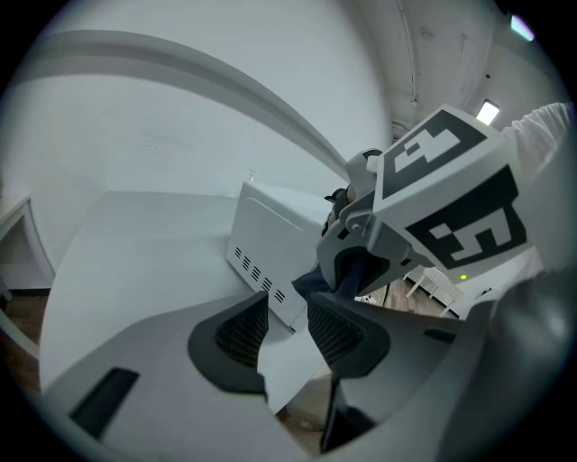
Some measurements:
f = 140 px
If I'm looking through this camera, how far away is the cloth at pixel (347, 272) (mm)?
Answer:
145 millimetres
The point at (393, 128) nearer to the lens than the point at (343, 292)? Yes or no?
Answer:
no
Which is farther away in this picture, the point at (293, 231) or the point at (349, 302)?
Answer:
the point at (293, 231)
